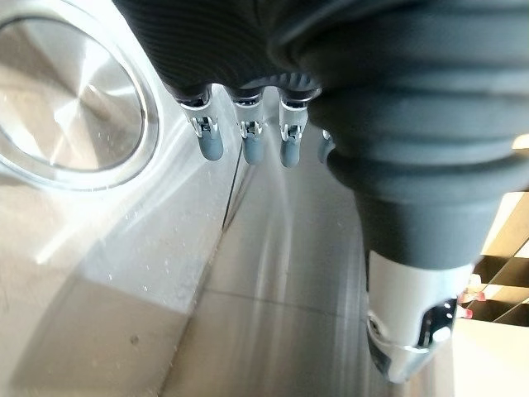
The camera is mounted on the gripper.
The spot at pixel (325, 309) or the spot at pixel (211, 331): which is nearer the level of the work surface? spot at pixel (211, 331)
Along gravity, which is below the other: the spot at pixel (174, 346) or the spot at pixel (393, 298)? spot at pixel (174, 346)
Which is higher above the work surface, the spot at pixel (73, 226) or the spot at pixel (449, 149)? spot at pixel (449, 149)
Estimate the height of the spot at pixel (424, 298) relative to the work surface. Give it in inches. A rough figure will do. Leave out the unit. 9
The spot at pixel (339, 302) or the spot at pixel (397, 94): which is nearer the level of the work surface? spot at pixel (339, 302)
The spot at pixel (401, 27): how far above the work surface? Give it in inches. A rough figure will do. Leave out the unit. 9
